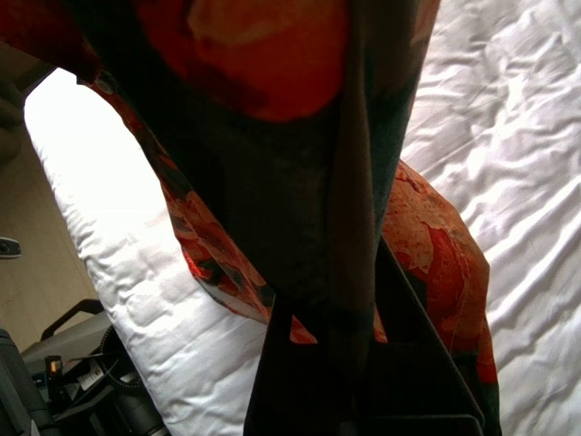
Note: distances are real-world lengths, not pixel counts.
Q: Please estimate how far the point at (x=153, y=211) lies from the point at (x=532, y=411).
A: 59.8 cm
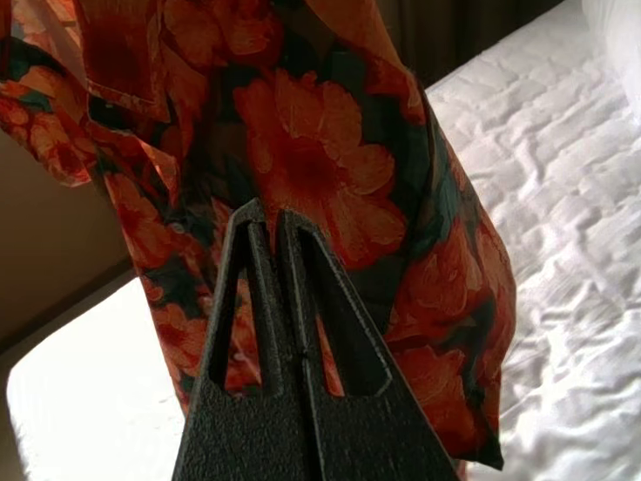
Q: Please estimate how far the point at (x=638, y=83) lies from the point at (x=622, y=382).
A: 55.7 cm
